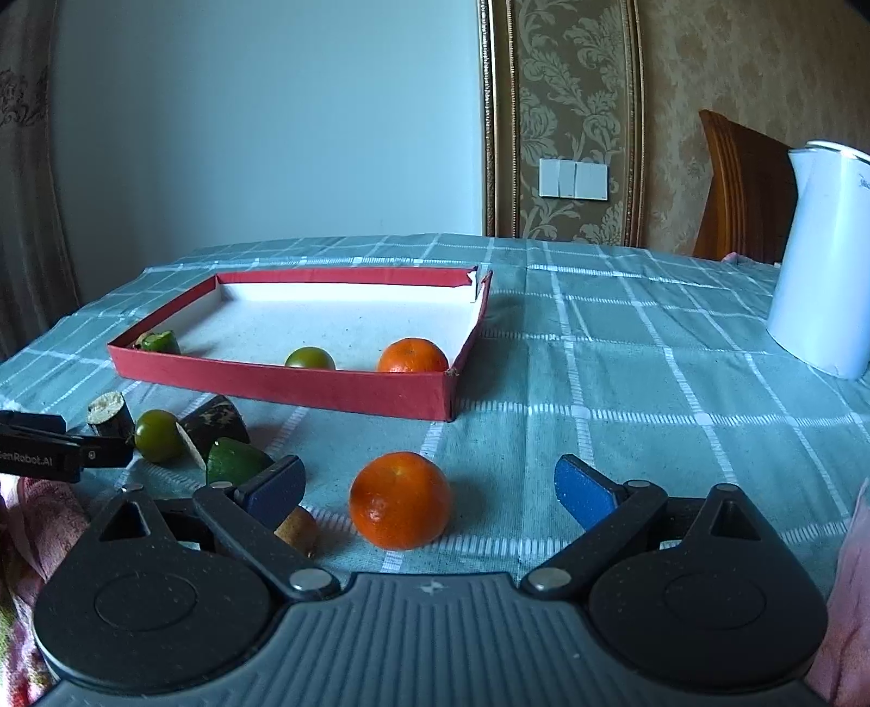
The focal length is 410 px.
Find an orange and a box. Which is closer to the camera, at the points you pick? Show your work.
Orange: at (400, 497), depth ≈ 15.5 cm
Box: at (237, 325), depth ≈ 37.6 cm
Compare the depths: 15.5 < 37.6
Closer: orange
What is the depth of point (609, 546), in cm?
6.4
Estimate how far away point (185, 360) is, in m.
0.258
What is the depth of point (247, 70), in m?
0.709
